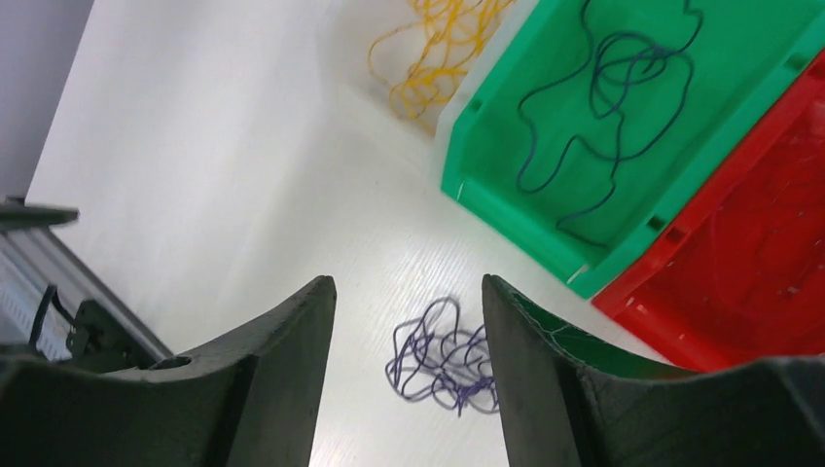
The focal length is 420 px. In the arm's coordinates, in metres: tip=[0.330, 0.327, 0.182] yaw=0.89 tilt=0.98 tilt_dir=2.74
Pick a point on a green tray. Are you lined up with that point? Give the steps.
Green tray: at (760, 39)
Going straight down, the gripper lands at: (495, 265)
Gap right in the image ≈ 0.158 m
Gap up in the image ≈ 0.136 m
Image right, in the arm's axes = (cos(yaw), sin(yaw)) = (cos(0.89), sin(0.89)) = (0.629, 0.777)
Image up, in the arm's axes = (-sin(yaw), cos(yaw)) = (-0.777, 0.629)
Move = gap right × image right + gap up × image up = 0.158 × (0.629, 0.777) + 0.136 × (-0.777, 0.629) = (-0.006, 0.208) m
Target = tip + move = (0.330, 0.327) + (-0.006, 0.208) = (0.324, 0.535) m
Distance to move = √((-0.006)² + 0.208²) = 0.208 m
Lined up (within 0.02 m)? 0.208 ≥ 0.02, so no
